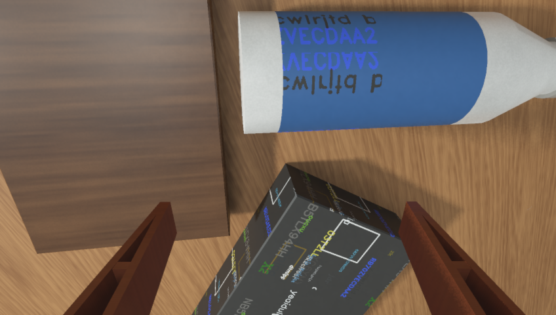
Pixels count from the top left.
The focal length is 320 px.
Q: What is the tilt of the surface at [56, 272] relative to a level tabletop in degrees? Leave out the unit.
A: 0
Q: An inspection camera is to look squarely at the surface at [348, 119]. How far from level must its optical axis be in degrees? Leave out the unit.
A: 55
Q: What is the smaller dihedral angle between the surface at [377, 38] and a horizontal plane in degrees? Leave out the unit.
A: 43
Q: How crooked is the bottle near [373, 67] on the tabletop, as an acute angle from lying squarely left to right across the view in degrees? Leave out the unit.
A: 0
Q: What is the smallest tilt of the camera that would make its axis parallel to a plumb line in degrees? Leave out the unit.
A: 27
